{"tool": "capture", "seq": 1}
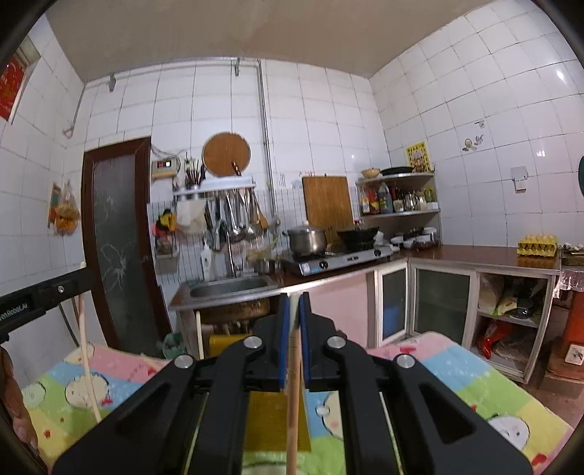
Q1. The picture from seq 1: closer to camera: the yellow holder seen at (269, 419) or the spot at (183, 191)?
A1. the yellow holder seen at (269, 419)

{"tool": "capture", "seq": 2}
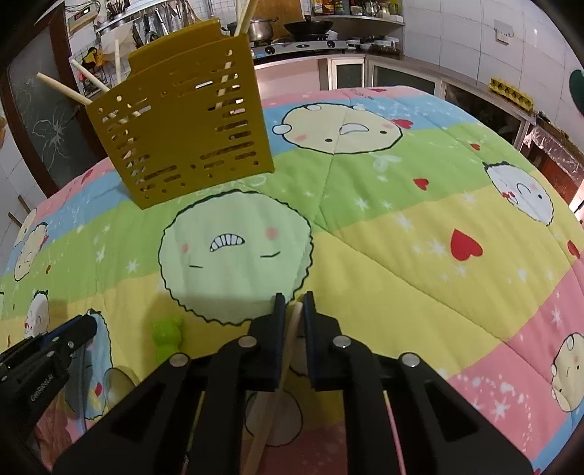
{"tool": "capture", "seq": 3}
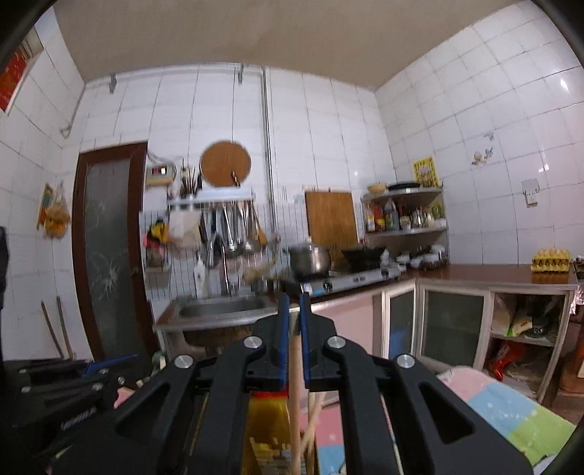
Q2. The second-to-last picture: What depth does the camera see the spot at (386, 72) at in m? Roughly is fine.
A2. 1.0m

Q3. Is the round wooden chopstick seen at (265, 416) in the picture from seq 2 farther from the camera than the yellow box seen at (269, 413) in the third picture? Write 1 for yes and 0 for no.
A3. 0

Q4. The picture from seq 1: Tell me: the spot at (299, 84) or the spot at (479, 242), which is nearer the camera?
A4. the spot at (479, 242)

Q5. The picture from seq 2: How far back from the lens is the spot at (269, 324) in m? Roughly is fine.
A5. 0.1m

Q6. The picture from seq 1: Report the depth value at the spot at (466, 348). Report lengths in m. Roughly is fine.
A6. 0.9m

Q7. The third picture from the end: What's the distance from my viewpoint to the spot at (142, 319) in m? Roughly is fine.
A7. 1.4m

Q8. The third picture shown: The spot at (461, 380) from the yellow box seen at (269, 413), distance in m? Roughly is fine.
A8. 0.4m

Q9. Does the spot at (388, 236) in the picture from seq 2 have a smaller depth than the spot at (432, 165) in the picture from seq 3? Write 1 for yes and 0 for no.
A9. 1

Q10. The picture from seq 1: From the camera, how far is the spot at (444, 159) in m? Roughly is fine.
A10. 1.5m

